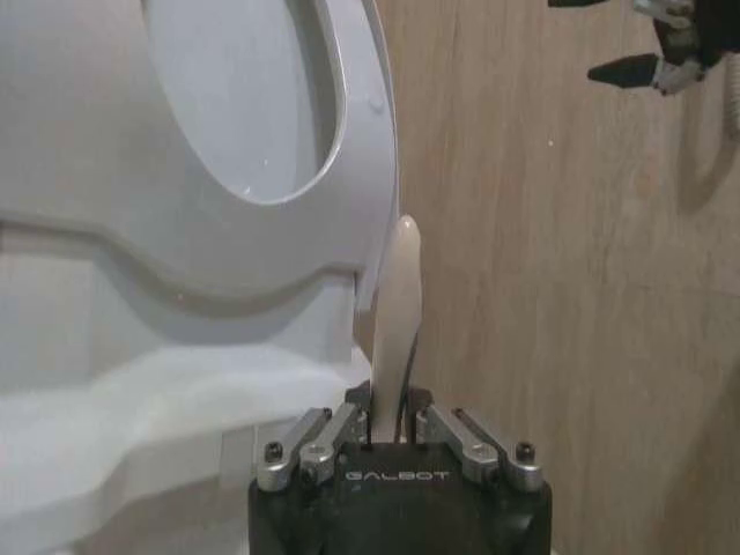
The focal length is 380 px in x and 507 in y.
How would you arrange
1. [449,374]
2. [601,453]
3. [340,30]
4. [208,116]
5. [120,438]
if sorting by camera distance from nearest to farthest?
[120,438] → [208,116] → [340,30] → [601,453] → [449,374]

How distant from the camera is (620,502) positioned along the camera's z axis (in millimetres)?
550

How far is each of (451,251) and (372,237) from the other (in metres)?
0.35

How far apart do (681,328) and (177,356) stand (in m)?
0.62

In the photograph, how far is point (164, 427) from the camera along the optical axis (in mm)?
275

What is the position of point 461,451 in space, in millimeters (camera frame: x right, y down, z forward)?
(30, 44, 128)

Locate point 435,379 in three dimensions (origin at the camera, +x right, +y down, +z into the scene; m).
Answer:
(0.126, 0.150, 0.766)

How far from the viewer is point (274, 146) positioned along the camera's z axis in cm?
42.7

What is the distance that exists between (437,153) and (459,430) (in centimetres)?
71.1

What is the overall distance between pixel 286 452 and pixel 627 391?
0.59m

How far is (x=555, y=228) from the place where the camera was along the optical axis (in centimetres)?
63.2

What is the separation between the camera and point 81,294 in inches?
10.14

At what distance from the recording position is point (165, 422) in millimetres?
278

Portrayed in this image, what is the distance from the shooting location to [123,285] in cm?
27.9

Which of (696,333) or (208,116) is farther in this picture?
(696,333)

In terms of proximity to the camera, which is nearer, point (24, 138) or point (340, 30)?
point (24, 138)

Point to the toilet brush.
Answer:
(398, 312)

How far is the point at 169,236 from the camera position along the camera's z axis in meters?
0.29
